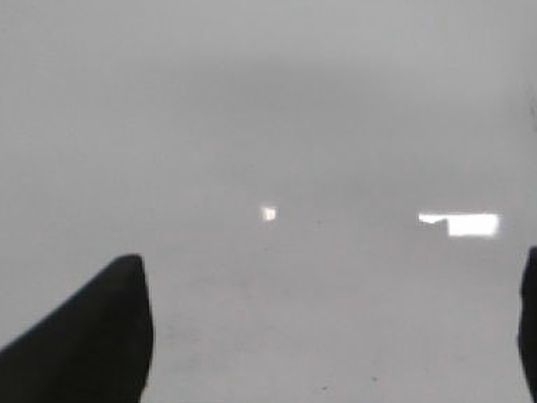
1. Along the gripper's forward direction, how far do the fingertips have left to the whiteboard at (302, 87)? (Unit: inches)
The whiteboard at (302, 87) is 8.1 in ahead.
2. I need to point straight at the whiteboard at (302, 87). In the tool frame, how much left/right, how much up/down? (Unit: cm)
Shift 1.6 cm to the left and 2.9 cm down.
